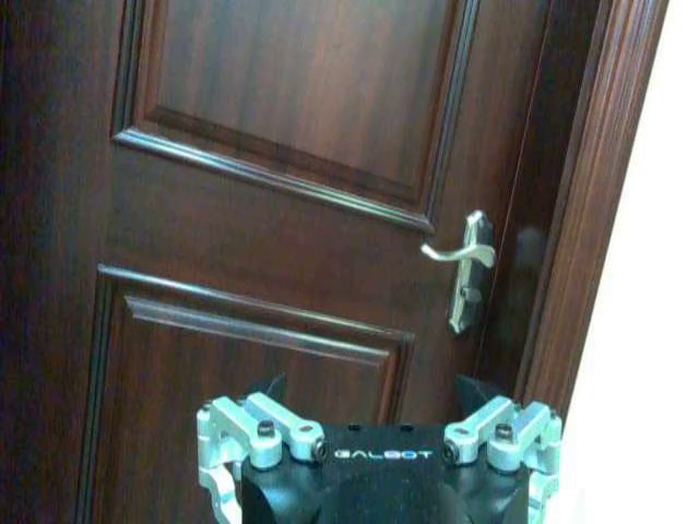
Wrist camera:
Input: Need to know the nearer one: pixel (x=674, y=394) or pixel (x=602, y=258). Format: JSON
Output: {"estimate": "pixel (x=602, y=258)"}
Input: Need to know the nearer one: pixel (x=480, y=225) or pixel (x=187, y=178). Format: JSON
Output: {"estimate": "pixel (x=187, y=178)"}
Input: How far from the camera would you say the door handle at (x=463, y=255) is? Use meters. Format: JSON
Output: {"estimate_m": 0.512}
Input: What's the distance to pixel (x=395, y=158) from the camera position? Use meters. Format: JSON
Output: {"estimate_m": 0.522}
Input: 0.7 m — is pixel (x=665, y=213) closer than that to the camera? Format: JSON
Output: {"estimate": true}
Input: Quick check: how far is pixel (x=395, y=158) from the door handle at (x=463, y=255)? Use meters. Format: JSON
Output: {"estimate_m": 0.144}
Input: distance camera pixel (x=176, y=283)
Use meters. Format: JSON
Output: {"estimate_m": 0.483}
